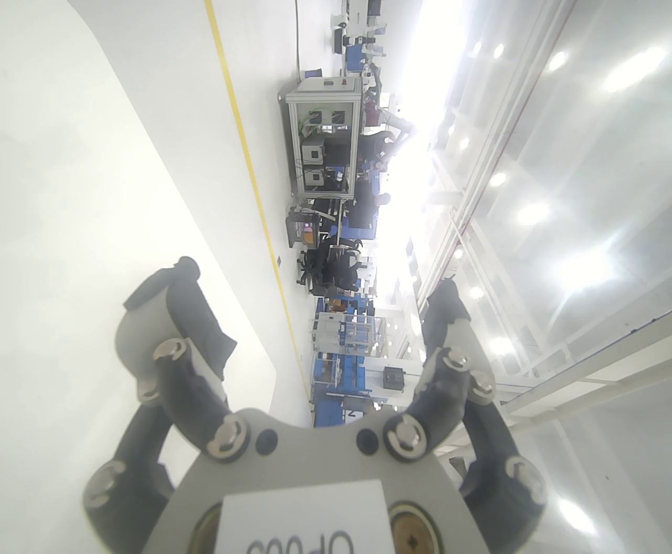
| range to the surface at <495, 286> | 17.5 feet |
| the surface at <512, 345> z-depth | 16.7 feet |
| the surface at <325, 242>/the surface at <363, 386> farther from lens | the surface at <363, 386> |
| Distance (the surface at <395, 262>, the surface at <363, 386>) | 10.9 feet |
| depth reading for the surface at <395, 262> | 20.1 feet |
